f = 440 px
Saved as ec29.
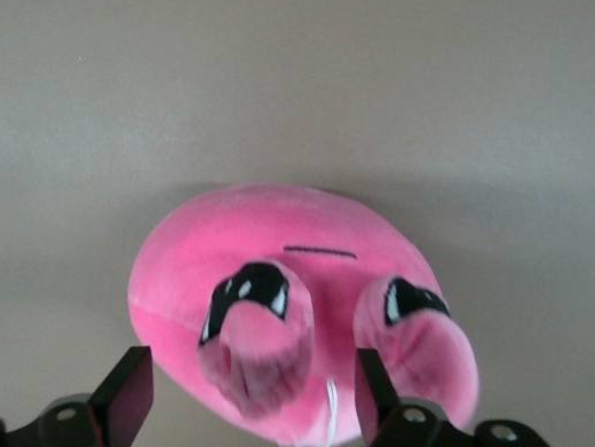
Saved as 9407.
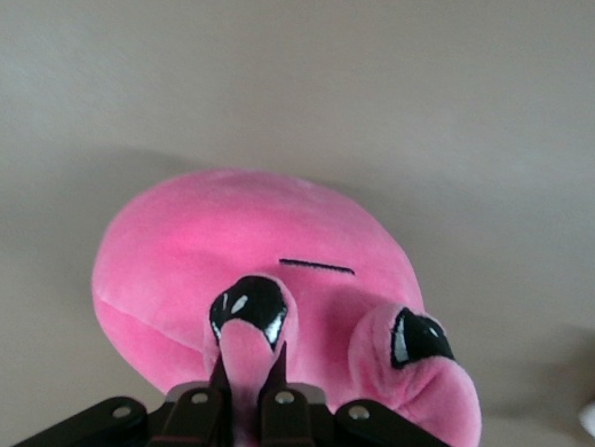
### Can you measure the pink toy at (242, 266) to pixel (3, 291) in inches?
10.9 in.

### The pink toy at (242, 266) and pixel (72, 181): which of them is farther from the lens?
Pixel (72, 181).

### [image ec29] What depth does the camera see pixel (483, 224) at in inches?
13.7 in.

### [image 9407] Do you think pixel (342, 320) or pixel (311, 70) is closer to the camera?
Pixel (342, 320).

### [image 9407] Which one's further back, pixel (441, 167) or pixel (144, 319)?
Pixel (441, 167).

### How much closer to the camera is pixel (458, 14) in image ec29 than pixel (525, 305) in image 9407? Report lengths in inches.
4.9 in.

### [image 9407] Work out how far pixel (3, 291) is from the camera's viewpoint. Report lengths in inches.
14.4 in.

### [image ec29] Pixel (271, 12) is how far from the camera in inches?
12.5 in.

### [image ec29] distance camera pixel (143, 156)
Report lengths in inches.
12.7 in.

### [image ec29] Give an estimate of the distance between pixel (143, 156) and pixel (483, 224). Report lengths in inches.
10.4 in.

